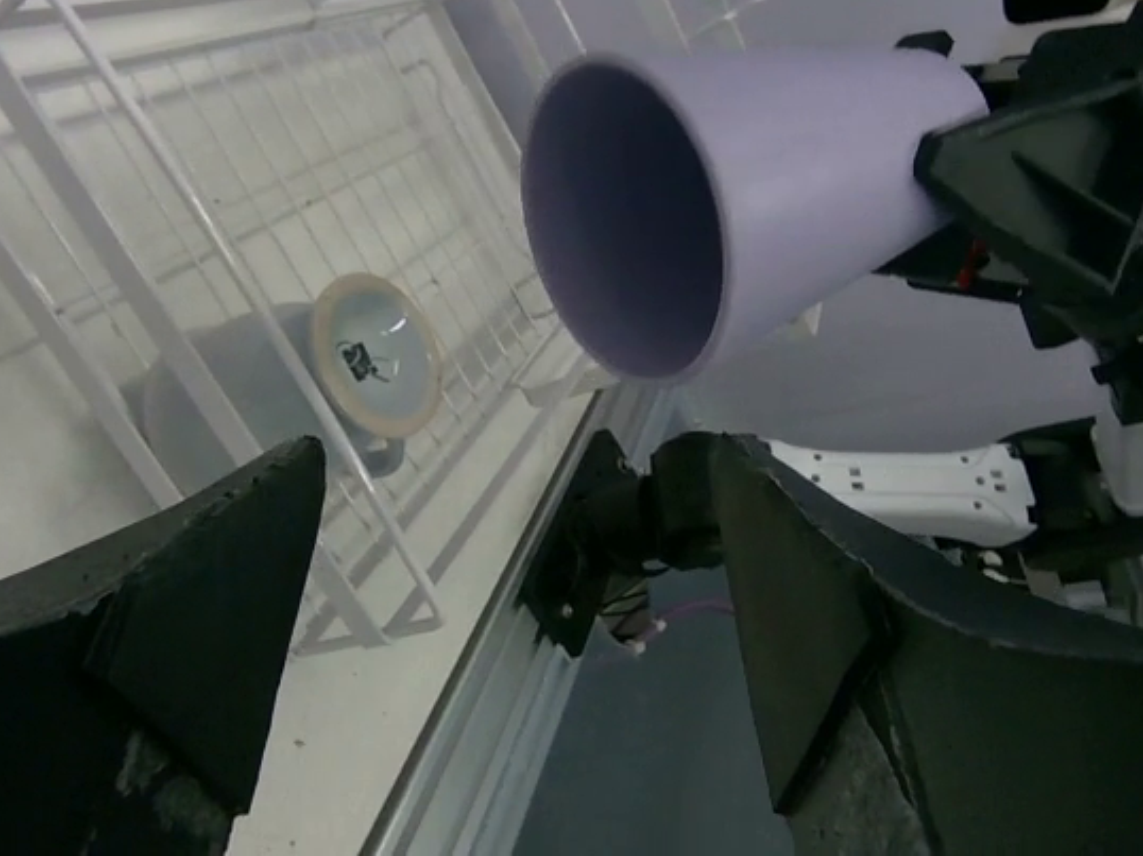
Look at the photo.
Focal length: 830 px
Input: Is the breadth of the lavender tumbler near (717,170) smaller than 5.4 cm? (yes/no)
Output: No.
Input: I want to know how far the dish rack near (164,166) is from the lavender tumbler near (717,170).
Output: 18.0 cm.
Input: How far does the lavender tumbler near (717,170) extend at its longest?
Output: 12.0 cm.
